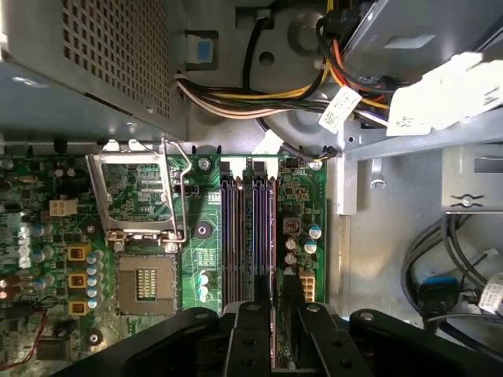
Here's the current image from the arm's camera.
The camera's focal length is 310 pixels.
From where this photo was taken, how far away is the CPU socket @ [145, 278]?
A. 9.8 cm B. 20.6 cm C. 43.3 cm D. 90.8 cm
B
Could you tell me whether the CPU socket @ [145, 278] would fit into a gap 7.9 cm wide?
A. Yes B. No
A
